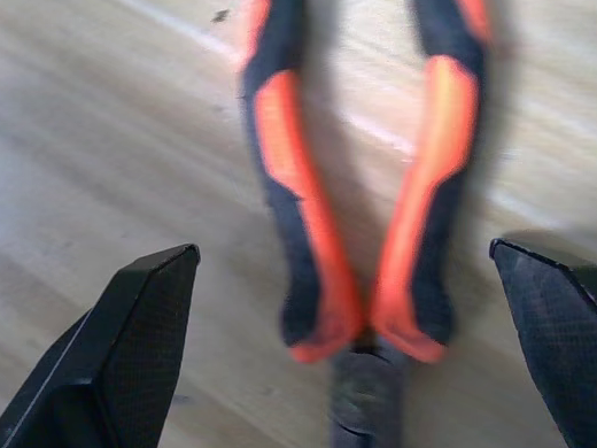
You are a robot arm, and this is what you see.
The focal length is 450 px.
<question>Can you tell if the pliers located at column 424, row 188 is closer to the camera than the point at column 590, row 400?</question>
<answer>Nope</answer>
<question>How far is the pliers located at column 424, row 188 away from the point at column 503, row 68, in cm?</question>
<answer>It's about 4.1 cm.</answer>
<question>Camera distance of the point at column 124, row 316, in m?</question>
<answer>About 0.069 m.</answer>
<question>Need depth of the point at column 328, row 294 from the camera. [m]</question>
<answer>0.098 m, roughly.</answer>
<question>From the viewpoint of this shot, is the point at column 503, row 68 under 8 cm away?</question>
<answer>Nope</answer>
